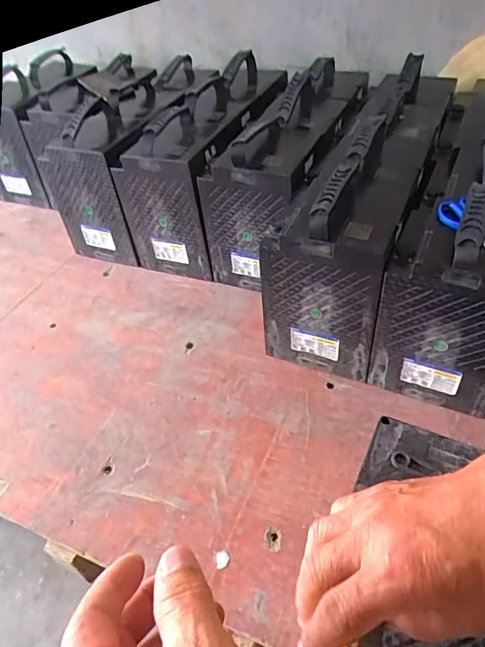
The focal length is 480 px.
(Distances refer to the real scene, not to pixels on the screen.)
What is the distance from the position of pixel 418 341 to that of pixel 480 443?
0.184 m

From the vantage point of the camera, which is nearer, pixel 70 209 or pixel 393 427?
pixel 393 427

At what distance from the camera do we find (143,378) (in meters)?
0.830

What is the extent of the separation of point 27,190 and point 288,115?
28.43 inches

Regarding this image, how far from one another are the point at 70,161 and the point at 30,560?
27.28 inches

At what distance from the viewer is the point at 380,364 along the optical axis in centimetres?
73.2

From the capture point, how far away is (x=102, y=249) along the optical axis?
1.053m

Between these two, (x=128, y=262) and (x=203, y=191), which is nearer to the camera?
(x=203, y=191)

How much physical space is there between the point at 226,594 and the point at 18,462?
37.3 cm

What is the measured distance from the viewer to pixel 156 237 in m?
0.964

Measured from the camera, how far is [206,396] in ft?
2.604

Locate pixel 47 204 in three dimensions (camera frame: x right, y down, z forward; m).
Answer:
(-0.500, -0.304, 1.236)

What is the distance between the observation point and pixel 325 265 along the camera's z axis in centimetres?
64.7

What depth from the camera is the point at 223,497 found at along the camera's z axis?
0.670 m

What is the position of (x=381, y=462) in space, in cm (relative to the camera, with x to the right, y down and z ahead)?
(15.1, 15.1, 52.3)

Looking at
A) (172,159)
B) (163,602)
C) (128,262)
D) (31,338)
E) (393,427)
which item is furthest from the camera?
(128,262)

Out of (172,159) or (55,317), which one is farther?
(55,317)

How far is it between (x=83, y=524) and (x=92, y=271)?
22.58 inches

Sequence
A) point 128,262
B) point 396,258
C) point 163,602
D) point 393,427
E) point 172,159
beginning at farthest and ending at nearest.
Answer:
point 128,262
point 172,159
point 396,258
point 393,427
point 163,602

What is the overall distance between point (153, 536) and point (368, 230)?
49.5 centimetres

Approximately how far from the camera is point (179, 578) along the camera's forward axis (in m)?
0.222

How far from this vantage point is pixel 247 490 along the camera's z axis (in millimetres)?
675

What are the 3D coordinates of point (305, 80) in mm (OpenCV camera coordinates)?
(116, -451, 897)
